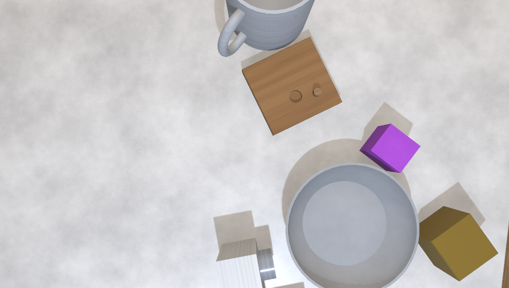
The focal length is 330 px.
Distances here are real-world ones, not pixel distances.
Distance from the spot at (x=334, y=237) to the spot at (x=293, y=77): 19cm
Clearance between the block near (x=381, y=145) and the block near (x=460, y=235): 7cm
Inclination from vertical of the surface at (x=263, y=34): 0°
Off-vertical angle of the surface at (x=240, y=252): 0°
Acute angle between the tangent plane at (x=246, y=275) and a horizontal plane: 0°
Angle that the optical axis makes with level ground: 89°
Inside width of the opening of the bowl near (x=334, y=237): 13cm
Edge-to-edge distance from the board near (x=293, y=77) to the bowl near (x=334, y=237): 6cm
